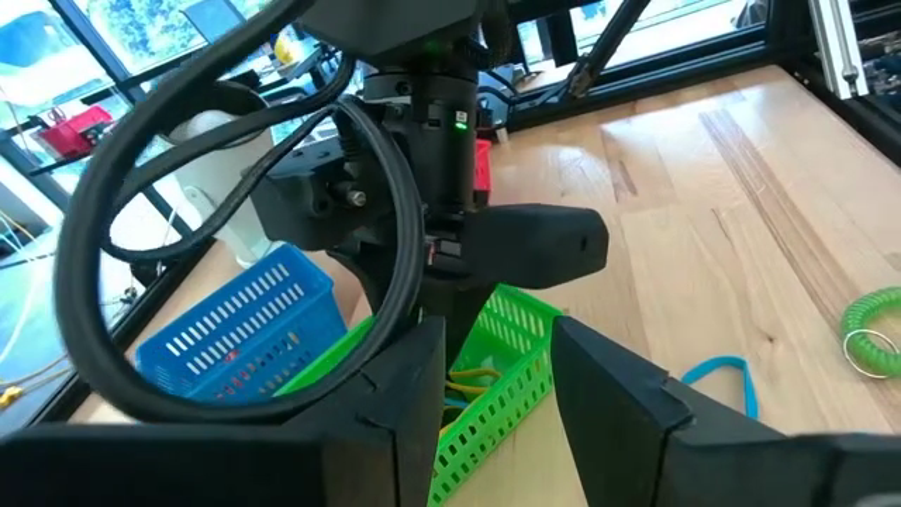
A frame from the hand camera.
Q: If the green coil seen at [865, 311] switched sides relative to the gripper, would it end up on the camera's right?
A. yes
B. no
A: B. no
Q: Suppose a half-photo thumbnail must exclude the part of the blue basket seen at [251, 359]. Which half, left or right, should it show?
A. right
B. left
A: A. right
Q: After mirroring the image top-to-bottom, is the blue basket seen at [251, 359] on the right or left side?
A. left
B. right
A: A. left
